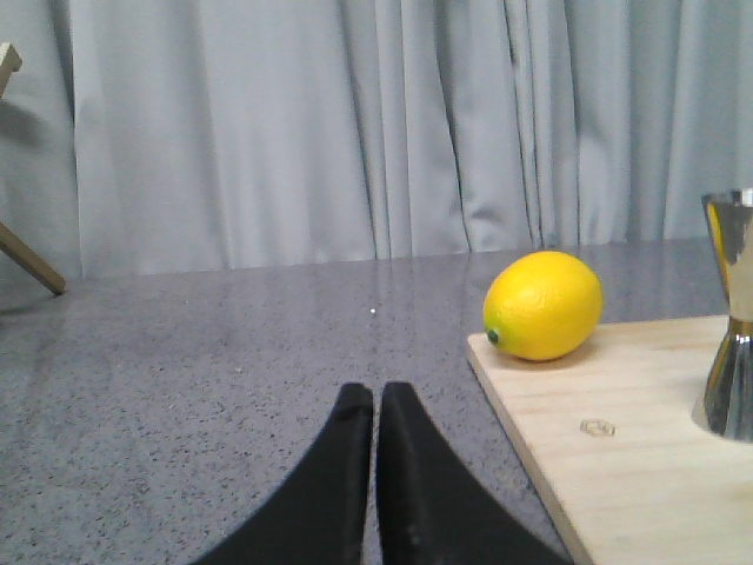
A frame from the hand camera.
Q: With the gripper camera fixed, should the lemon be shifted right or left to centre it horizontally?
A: Left
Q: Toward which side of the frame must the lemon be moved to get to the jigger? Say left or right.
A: Right
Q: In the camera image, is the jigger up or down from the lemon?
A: Down
